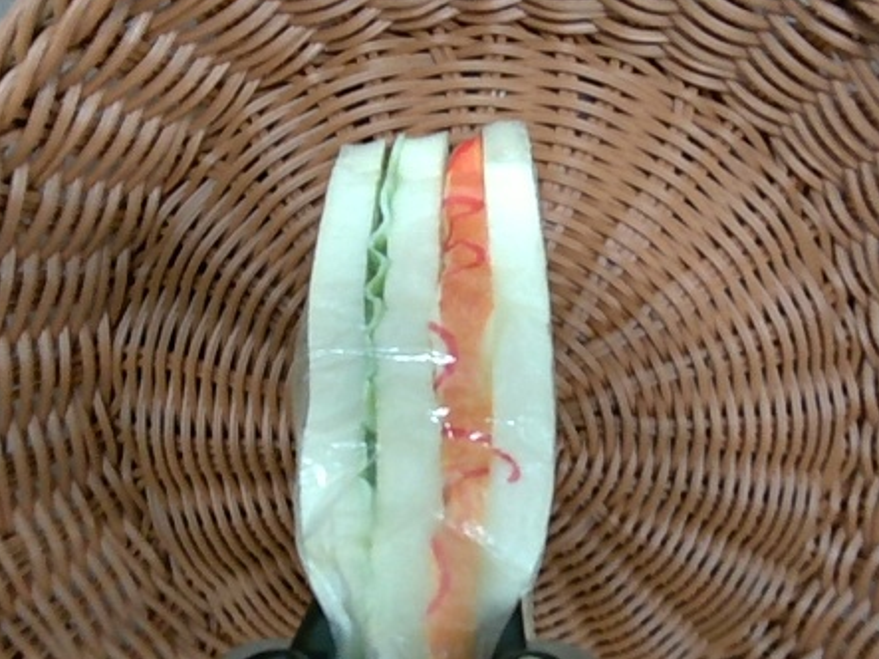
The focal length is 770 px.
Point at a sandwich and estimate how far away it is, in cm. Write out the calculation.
Location: (429, 471)
Edges: (298, 474), (554, 474)
Size in pixels = 554 - 298 = 256 px
Physical size ≈ 4.6 cm
Depth = focal length * physical size / size in pixels = 770 * 4.6 / 256 = 13.8 cm
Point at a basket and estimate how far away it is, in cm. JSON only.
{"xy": [794, 272], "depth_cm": 21.4}
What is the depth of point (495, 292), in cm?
14.7
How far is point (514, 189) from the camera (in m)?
0.158
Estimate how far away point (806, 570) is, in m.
0.234
